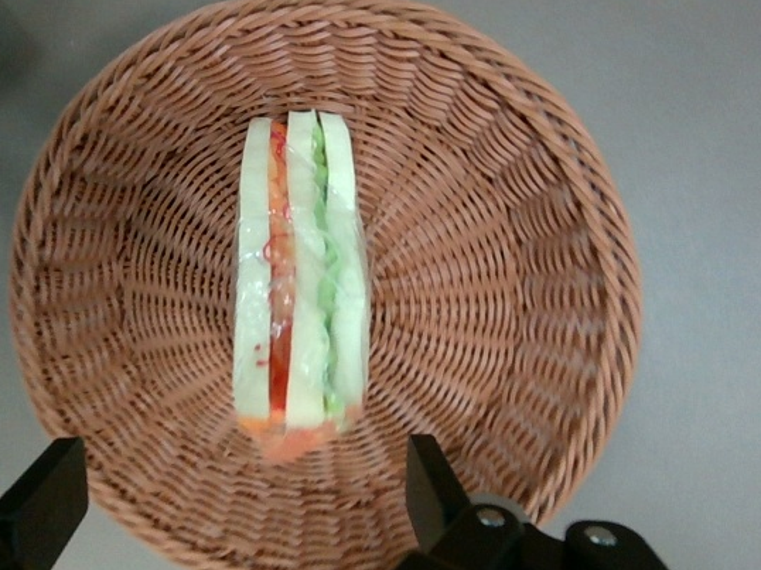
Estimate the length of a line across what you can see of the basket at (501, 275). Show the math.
Actual size ≈ 29.4 cm
Opposite edges: (31, 401), (607, 173)
Apparent size = √((607 − 31)² + (401 − 173)²) = 619 px
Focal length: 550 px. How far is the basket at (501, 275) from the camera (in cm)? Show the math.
Distance from the camera = focal length × actual size / apparent size = 550 × 29.4 / 619 = 26.1 cm
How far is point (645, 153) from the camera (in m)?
0.276
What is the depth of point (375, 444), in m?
0.306
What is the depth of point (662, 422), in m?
0.297
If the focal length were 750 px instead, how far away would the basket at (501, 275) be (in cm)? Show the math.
Distance from the camera = focal length × actual size / apparent size = 750 × 29.4 / 619 = 35.6 cm
